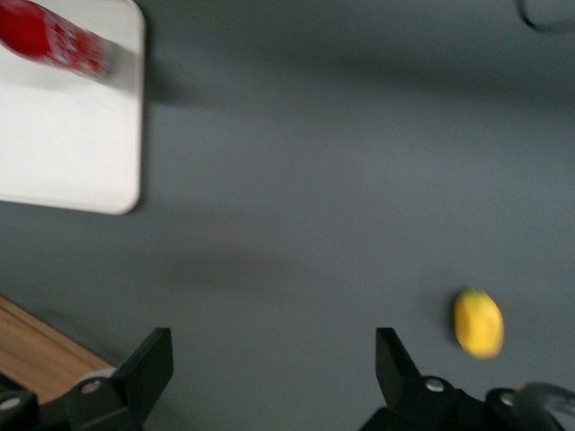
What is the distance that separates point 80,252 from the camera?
1.559 ft

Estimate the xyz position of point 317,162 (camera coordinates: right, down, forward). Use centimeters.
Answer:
(3.3, -6.7, 44.1)

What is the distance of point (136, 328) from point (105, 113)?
0.30m

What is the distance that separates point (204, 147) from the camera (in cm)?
44.3

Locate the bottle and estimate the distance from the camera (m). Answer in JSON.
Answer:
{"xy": [54, 38], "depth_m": 0.320}

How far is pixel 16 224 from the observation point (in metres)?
0.47

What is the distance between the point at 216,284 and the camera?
47.7 cm

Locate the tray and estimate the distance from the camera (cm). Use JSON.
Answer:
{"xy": [63, 135], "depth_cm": 44.4}

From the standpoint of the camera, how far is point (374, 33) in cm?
41.1

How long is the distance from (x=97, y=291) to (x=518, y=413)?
523 millimetres

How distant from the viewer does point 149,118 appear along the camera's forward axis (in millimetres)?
439

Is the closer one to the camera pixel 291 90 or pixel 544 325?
pixel 291 90

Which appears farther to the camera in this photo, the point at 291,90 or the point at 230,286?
the point at 230,286

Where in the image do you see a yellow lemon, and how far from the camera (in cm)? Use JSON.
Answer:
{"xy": [477, 323], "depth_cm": 42.9}

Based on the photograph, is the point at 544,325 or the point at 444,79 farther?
the point at 544,325

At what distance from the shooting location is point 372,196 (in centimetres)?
44.7

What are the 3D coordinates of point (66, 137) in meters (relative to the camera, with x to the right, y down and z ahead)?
(-0.291, -0.101, 0.445)

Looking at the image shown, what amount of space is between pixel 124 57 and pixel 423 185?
1.337 ft

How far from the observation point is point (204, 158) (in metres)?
0.45

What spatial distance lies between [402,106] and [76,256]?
0.48 meters
